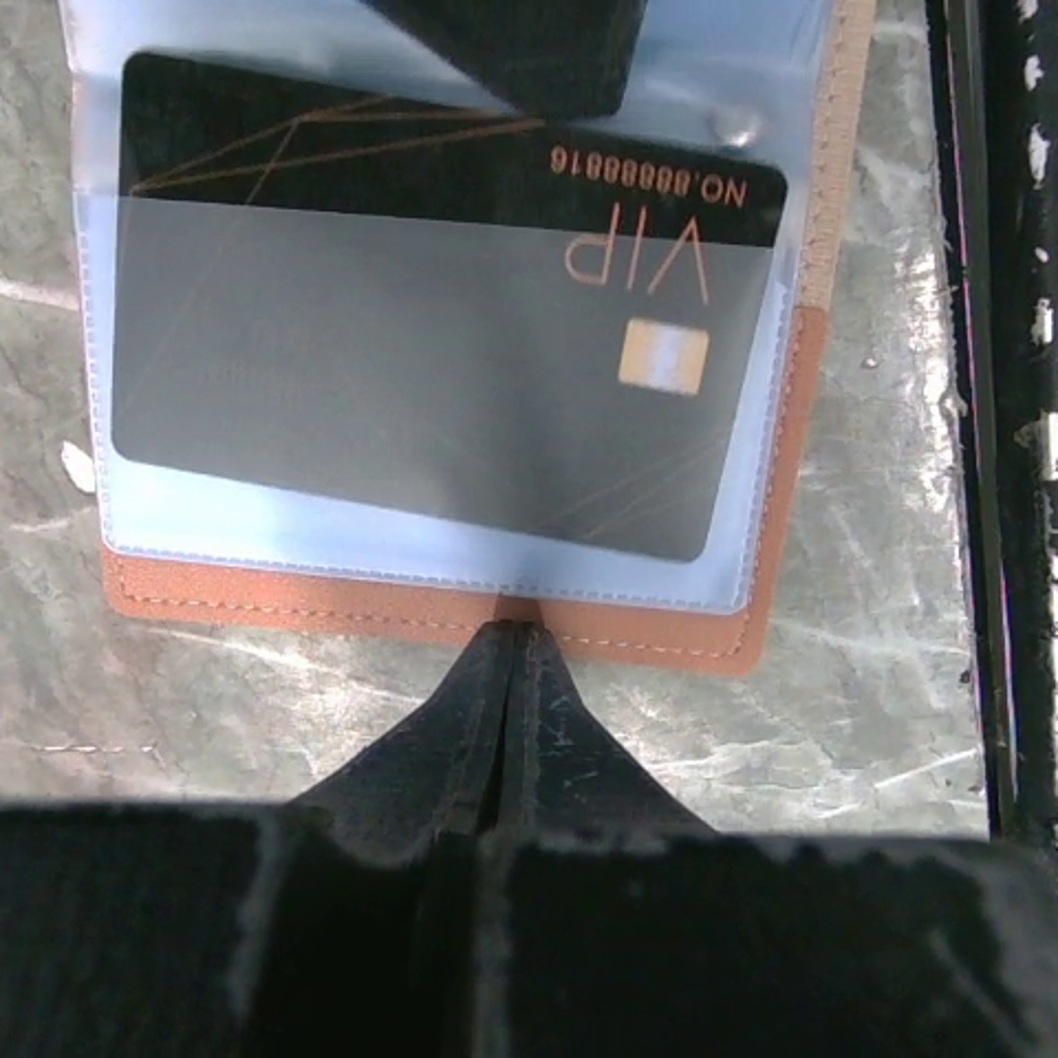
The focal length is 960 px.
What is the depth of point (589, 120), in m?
0.120
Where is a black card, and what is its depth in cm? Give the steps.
Pixel: (441, 292)
Opposite edges: (120, 251), (742, 365)
Size in the image = sqrt((742 - 120)^2 + (365 - 251)^2) = 632 px
Actual size ≈ 8.6 cm
Depth = focal length * actual size / size in the image = 960 * 8.6 / 632 = 13.1 cm
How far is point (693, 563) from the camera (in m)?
0.142
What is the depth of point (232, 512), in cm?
14.1
